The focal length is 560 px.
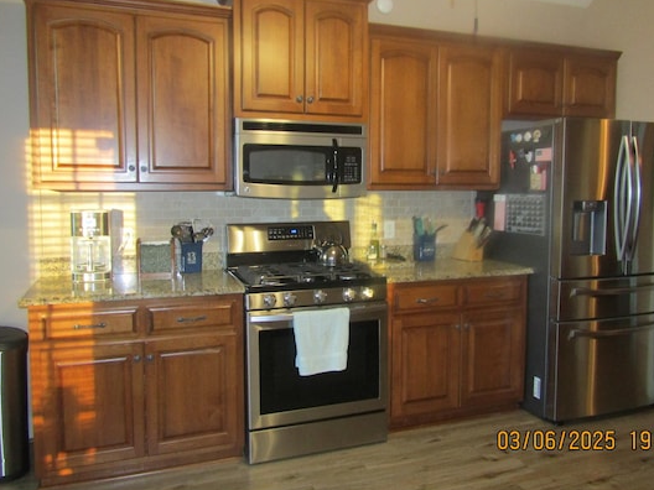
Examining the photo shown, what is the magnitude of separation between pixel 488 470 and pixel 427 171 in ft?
5.62

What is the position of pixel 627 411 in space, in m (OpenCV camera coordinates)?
(1.88, 1.04, 3.47)

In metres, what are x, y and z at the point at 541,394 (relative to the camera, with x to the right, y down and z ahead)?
(1.29, 0.89, 3.33)

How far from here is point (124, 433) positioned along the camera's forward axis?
8.91 feet

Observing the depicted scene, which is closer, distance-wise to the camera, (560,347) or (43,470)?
(43,470)

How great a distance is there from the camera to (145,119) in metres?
2.85

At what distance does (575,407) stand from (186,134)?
2722 millimetres

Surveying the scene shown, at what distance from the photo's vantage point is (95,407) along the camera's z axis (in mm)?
2661

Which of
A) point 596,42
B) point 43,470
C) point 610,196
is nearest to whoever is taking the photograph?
point 43,470

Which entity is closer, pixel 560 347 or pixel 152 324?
pixel 152 324

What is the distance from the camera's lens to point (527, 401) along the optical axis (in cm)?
347

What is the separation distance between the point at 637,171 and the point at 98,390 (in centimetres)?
316

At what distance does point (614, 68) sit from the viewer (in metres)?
3.84

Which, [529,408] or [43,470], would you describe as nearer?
[43,470]

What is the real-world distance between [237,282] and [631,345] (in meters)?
2.41

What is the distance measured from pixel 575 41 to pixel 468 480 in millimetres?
3211

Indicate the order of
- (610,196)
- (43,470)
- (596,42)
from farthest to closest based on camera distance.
(596,42), (610,196), (43,470)

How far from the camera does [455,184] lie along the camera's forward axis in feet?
11.4

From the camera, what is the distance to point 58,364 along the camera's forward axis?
259cm

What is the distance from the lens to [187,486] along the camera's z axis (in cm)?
270

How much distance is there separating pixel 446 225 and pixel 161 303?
204 centimetres

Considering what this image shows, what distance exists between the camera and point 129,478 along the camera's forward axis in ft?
9.07

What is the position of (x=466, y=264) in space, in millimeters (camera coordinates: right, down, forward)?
(899, 122, 3559)
